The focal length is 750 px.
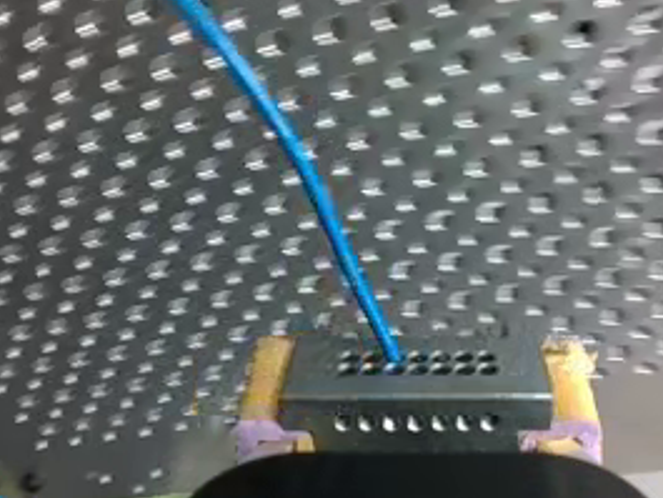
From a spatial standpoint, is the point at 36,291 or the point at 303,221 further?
the point at 36,291

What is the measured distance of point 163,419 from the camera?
37.9cm

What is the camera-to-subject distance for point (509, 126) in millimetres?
262

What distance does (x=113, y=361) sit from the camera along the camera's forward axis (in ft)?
1.185

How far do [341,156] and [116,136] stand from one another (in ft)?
0.277

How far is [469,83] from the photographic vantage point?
25.6cm

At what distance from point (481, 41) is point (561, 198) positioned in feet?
0.222

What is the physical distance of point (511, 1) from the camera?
0.237 metres

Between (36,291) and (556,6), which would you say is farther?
(36,291)

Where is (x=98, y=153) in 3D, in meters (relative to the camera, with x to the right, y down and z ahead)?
(-0.087, -0.036, 0.298)

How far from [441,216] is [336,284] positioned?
0.178ft

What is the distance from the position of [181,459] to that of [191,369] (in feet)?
0.213

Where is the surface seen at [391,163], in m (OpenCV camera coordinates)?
(0.022, -0.032, 0.279)

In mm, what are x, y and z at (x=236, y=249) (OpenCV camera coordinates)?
(-39, 0, 313)

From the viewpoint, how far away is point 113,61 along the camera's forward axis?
0.900 ft

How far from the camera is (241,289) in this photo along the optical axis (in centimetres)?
32.4

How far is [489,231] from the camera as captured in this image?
0.287 m

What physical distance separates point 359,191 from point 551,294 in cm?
8.9

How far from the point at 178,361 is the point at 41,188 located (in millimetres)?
97

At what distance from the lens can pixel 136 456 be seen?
1.308ft

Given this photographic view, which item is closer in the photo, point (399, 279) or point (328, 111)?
point (328, 111)

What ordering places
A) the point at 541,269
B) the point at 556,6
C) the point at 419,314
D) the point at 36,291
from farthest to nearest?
1. the point at 36,291
2. the point at 419,314
3. the point at 541,269
4. the point at 556,6

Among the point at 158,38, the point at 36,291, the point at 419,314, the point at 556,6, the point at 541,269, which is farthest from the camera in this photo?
the point at 36,291
